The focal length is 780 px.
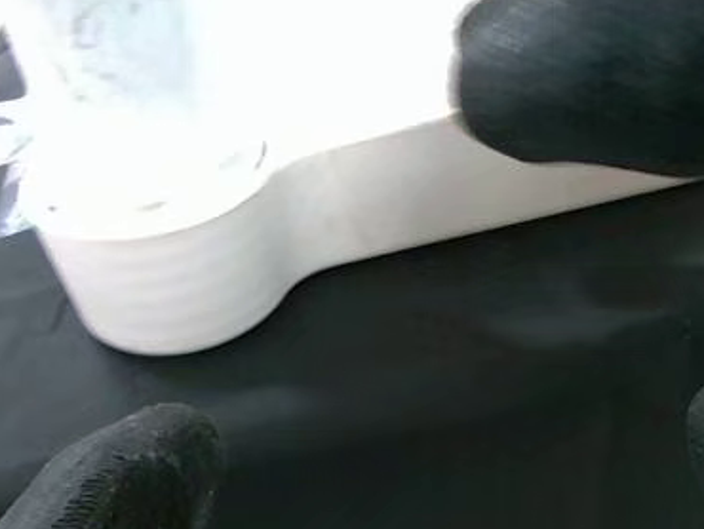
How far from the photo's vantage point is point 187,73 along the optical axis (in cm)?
19.5

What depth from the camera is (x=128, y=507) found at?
0.251ft

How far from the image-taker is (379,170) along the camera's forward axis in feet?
0.771

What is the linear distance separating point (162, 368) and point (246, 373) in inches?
1.01

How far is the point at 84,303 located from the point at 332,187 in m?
0.080

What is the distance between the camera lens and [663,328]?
22.3 centimetres

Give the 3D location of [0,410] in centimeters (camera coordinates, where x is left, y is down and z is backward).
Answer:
(10.0, 4.2, -22.5)

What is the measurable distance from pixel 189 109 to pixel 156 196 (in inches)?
1.00

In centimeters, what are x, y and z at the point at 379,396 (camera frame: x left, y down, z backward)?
(-0.8, 3.8, -21.7)

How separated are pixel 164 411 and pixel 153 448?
1.0 centimetres

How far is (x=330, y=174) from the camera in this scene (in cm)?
23.1

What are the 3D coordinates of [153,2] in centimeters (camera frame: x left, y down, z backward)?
(4.4, -5.7, -18.1)

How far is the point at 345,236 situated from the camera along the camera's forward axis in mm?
246

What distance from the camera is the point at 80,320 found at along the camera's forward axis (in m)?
0.250

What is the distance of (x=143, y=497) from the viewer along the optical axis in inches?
3.12

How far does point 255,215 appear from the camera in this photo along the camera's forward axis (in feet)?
0.715

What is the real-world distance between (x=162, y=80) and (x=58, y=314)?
9.9 cm
